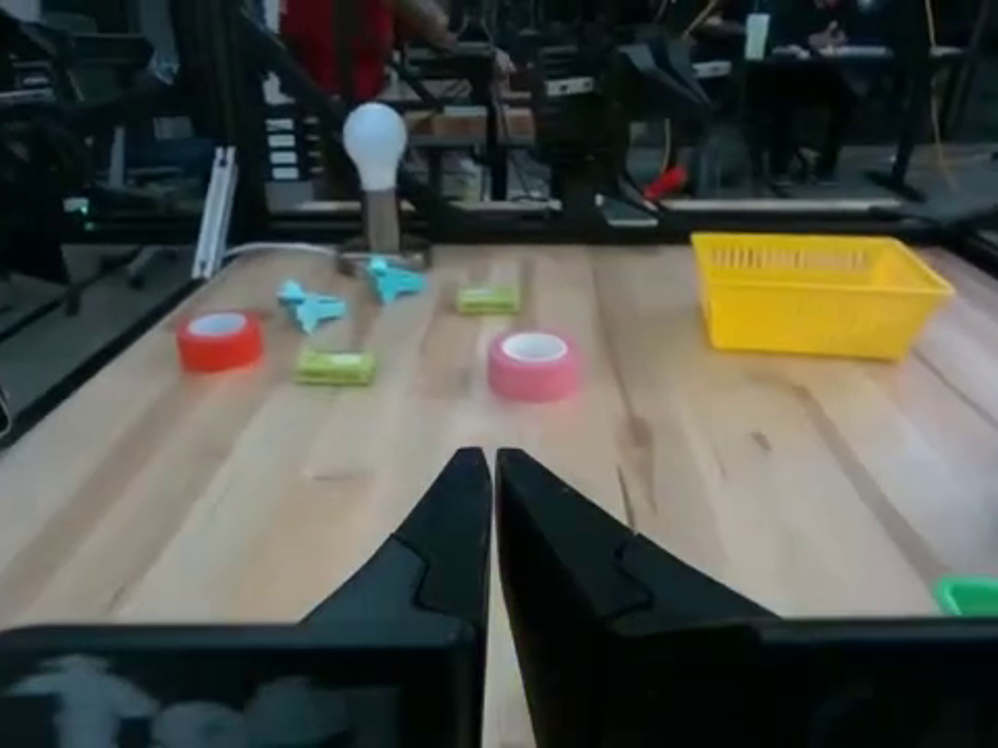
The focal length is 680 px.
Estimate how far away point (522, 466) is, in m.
0.098
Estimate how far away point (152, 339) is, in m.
0.541
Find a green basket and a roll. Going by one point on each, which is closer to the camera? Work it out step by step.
Green basket: pixel (972, 595), depth: about 21.2 cm
Roll: pixel (533, 356), depth: about 45.8 cm
Compare the depths: 21.2 < 45.8
Answer: green basket
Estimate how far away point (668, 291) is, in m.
0.594
